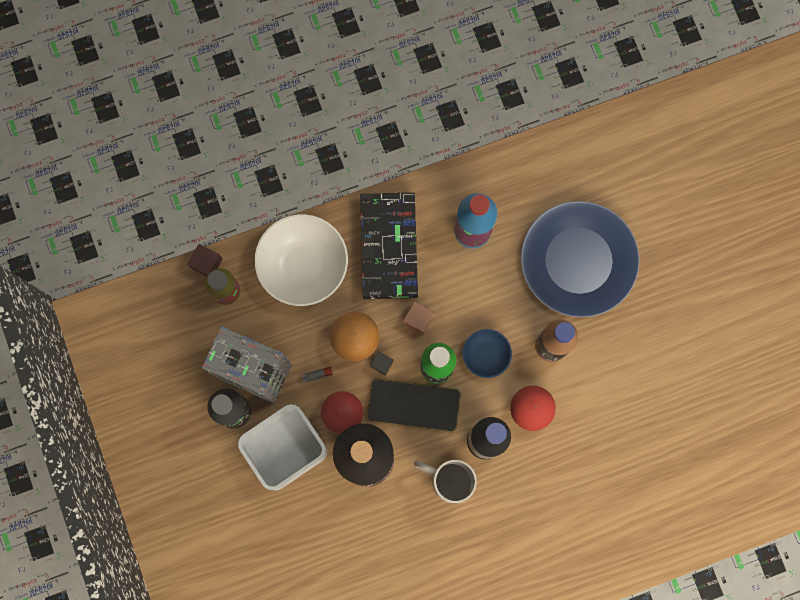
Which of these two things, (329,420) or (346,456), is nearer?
(346,456)

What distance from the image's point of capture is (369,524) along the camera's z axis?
6.553 feet

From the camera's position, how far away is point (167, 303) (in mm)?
2055

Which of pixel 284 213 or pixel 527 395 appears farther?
pixel 284 213

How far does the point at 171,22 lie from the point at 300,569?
1.635 m

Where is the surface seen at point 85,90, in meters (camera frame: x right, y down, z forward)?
(-0.779, -0.519, 3.068)

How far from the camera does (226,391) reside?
1.921 metres

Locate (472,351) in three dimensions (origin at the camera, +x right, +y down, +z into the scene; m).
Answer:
(0.119, 0.085, 2.038)

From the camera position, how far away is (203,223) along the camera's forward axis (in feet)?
9.888

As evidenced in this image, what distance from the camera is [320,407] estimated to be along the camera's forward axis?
202.8cm

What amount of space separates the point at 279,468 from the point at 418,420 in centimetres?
23.9

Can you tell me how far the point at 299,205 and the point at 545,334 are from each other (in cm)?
122.8

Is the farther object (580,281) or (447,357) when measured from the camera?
(580,281)

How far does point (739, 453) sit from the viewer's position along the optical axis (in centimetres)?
201.7

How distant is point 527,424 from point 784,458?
0.430 metres

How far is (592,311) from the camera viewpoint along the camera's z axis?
2.037 m

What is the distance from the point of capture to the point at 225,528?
6.548 ft
